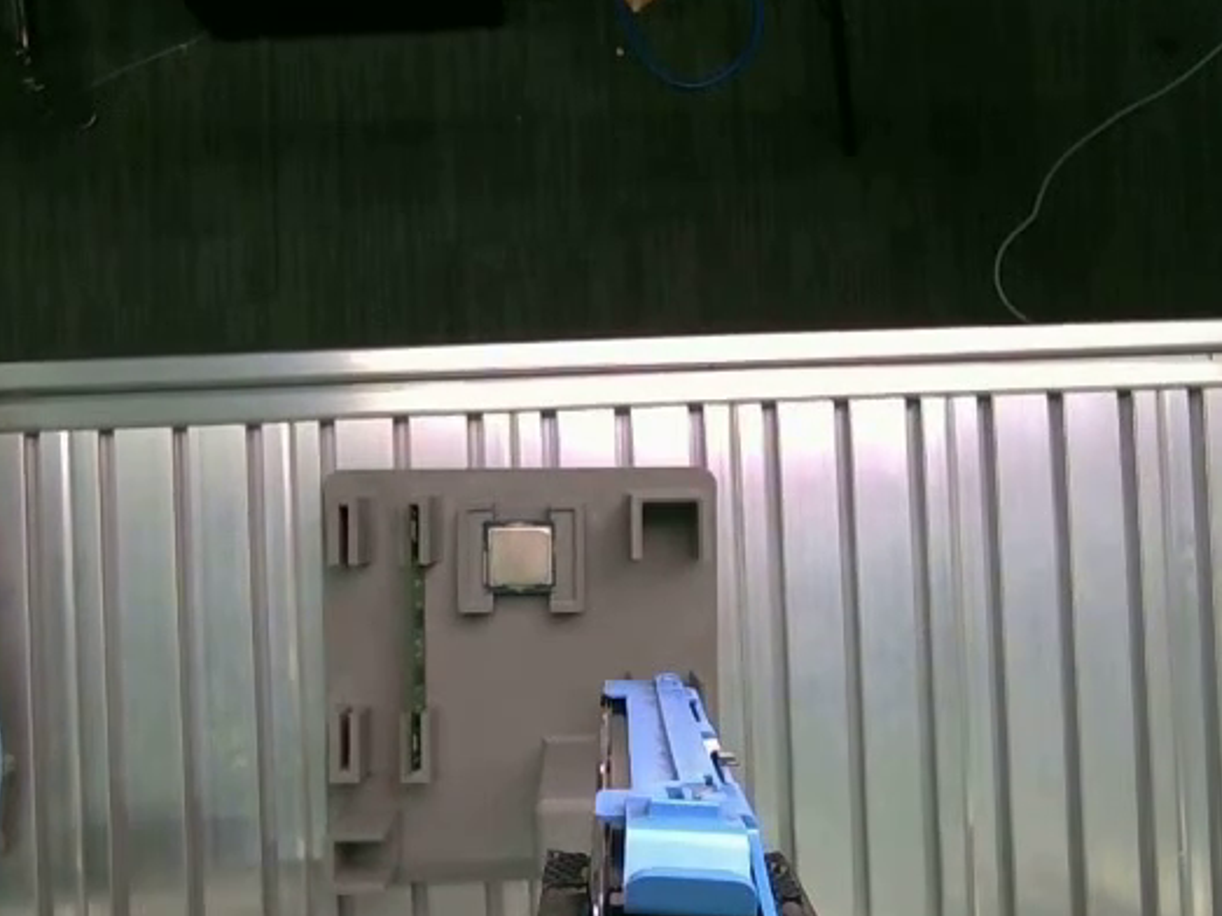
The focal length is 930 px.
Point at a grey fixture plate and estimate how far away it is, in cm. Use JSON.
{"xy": [522, 636], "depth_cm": 48.4}
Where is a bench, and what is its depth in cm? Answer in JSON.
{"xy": [1038, 636], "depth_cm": 50.2}
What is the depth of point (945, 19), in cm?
134.9
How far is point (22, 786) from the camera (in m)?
0.48
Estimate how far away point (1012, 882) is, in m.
0.50
